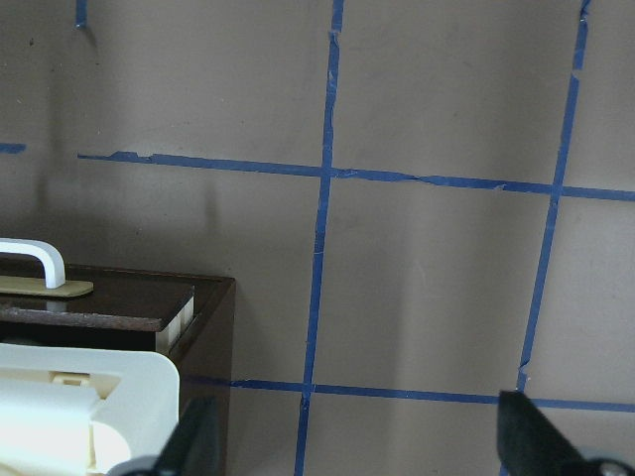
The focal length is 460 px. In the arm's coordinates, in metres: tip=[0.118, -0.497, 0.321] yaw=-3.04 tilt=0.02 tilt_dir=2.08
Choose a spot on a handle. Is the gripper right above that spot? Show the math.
Handle: pixel (45, 252)
Spot straight below the gripper: (328, 252)
Gap right in the image ≈ -0.223 m
Gap up in the image ≈ 0.025 m
Image right, in the arm's axes = (cos(yaw), sin(yaw)) = (cos(-3.04), sin(-3.04)) = (-0.995, -0.101)
Image up, in the arm's axes = (-sin(yaw), cos(yaw)) = (0.101, -0.995)
Move = gap right · image right + gap up · image up = -0.223 · (-0.995, -0.101) + 0.025 · (0.101, -0.995) = (0.224, -0.002) m
Goal = tip + move = (0.118, -0.497) + (0.224, -0.002) = (0.342, -0.499) m
Length of the move = √(0.224² + (-0.002)²) = 0.224 m
Lined up (within 0.02 m)? 0.224 ≥ 0.02, so no
